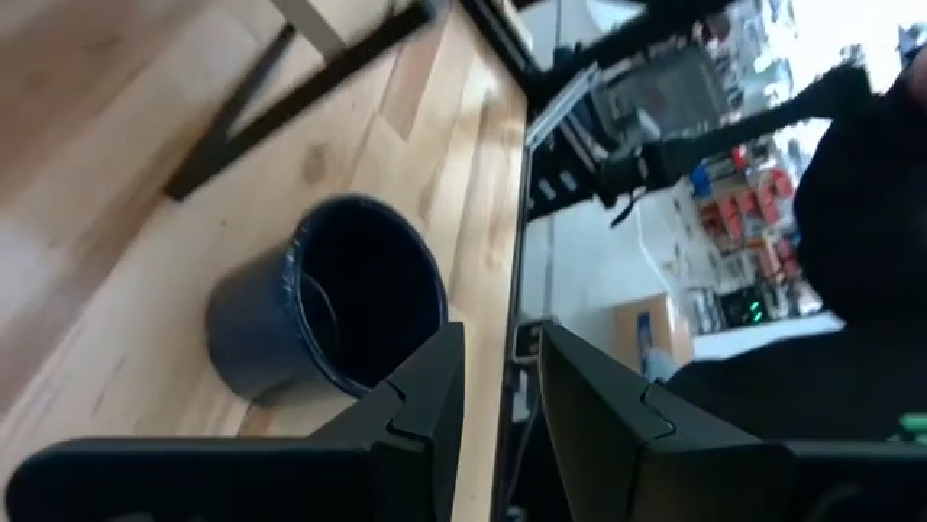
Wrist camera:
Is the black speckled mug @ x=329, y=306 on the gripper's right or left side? Left
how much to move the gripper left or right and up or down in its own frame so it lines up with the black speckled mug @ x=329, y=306 Left by 10.0 centimetres; down by 7.5 centimetres
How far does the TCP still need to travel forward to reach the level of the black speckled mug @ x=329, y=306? 18.1 centimetres
